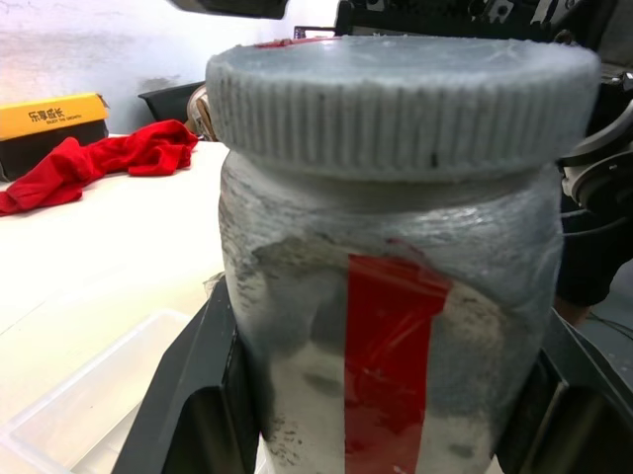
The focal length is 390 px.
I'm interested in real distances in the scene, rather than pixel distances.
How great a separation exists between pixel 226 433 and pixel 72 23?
1.103m

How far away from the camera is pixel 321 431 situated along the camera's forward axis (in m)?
0.064

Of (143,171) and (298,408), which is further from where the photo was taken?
(143,171)

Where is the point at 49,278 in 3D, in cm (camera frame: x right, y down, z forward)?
(-25.5, 3.9, 36.3)

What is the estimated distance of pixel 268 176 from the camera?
0.180 feet

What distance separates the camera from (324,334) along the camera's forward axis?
5.6 cm

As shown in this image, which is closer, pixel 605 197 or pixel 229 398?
pixel 229 398

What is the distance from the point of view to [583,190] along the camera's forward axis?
25.3 centimetres

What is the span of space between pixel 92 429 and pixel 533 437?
0.803 feet

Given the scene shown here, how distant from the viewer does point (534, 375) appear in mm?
61

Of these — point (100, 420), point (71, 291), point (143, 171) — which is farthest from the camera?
point (143, 171)

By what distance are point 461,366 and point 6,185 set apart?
747mm

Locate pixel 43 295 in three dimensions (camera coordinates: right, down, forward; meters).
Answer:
(-0.245, 0.052, 0.340)

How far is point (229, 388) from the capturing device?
0.060m

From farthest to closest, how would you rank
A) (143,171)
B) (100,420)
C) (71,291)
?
(143,171), (71,291), (100,420)

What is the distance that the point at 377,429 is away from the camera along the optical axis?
0.199 feet

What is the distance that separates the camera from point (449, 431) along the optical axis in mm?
60

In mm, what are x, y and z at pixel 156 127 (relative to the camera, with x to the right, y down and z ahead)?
(-288, -197, 688)

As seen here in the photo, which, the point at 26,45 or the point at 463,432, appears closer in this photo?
the point at 463,432

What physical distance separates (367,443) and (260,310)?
28 mm

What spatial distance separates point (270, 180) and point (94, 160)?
2.181 feet

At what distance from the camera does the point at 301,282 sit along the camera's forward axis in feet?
0.180
